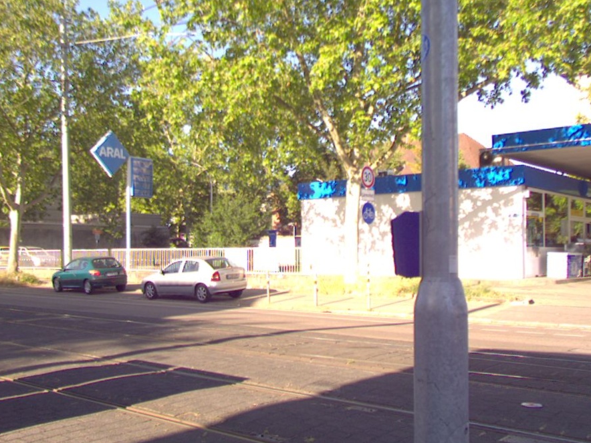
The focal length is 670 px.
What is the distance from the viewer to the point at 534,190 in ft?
79.0

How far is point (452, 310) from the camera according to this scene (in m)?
17.1

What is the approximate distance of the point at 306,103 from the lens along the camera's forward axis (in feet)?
74.5

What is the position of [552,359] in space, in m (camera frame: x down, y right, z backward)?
(1.68, 3.20, -8.46)

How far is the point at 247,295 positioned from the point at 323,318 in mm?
7807

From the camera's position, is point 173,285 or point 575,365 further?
point 173,285

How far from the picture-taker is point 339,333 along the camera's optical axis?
11.2 m

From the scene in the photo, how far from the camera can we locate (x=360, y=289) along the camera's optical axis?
2109 centimetres

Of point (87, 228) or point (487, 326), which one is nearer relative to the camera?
point (487, 326)

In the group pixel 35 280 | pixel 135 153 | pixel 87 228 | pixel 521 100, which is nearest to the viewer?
pixel 521 100

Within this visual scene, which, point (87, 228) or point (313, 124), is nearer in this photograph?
point (313, 124)

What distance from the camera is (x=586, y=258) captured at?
25.1 metres

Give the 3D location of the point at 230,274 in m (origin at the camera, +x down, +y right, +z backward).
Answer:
(1.65, -2.10, -21.17)

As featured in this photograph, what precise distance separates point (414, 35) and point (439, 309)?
635 inches

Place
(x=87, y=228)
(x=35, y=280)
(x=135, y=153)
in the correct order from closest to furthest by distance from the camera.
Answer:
(x=35, y=280)
(x=135, y=153)
(x=87, y=228)

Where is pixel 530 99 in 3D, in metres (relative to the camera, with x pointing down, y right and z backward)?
(-3.63, 7.22, -21.07)

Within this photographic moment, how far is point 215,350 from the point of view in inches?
361

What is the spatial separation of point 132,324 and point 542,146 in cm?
1566

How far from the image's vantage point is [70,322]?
13045mm

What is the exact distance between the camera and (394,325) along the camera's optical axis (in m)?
14.1

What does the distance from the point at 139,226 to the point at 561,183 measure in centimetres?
3884

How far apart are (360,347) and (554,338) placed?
3992 millimetres

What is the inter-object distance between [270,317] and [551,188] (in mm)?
14420
